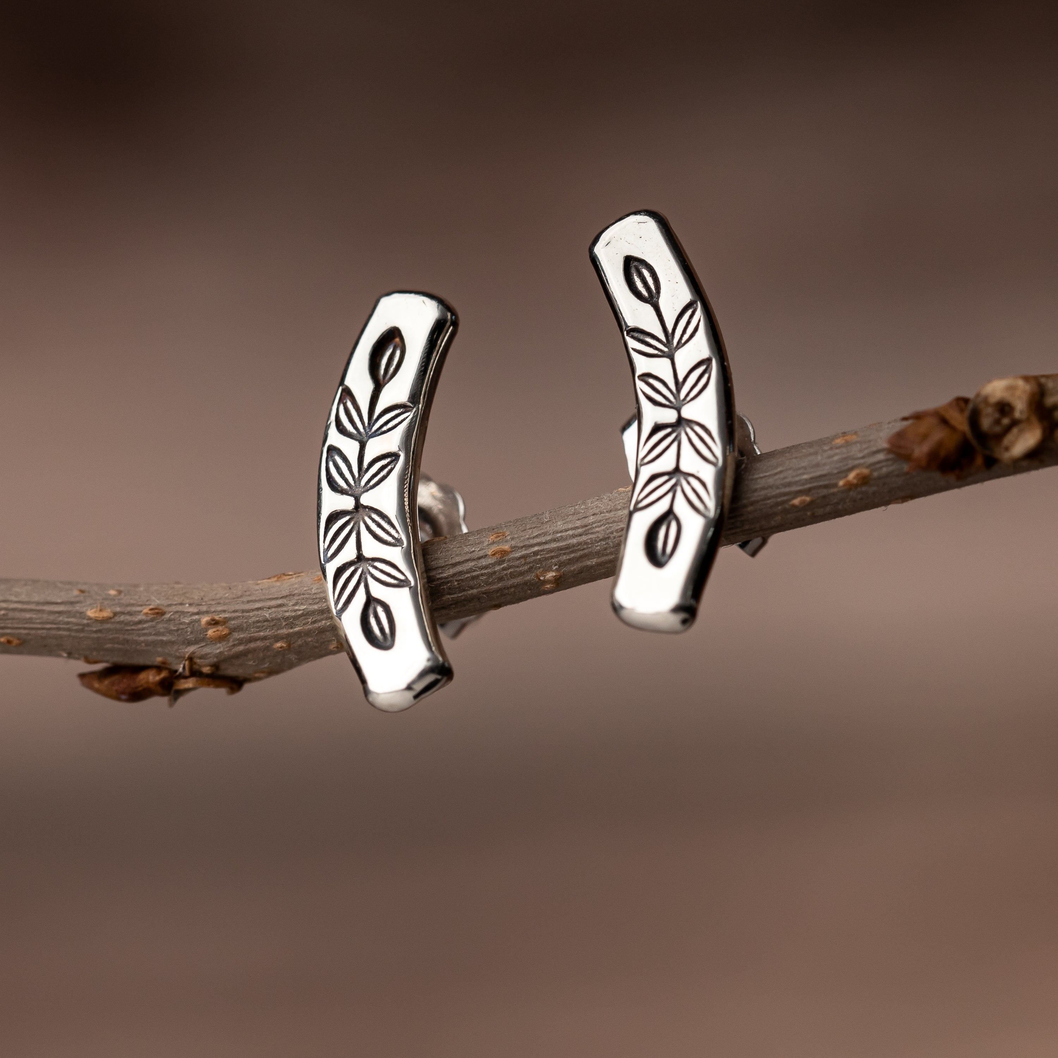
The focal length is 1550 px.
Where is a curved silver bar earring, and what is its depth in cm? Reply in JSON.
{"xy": [387, 499], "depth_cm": 7.6}
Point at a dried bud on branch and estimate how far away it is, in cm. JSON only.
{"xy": [1008, 418], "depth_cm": 6.7}
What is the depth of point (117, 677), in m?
0.081
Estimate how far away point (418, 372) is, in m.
0.077
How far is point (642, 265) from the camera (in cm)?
7.5
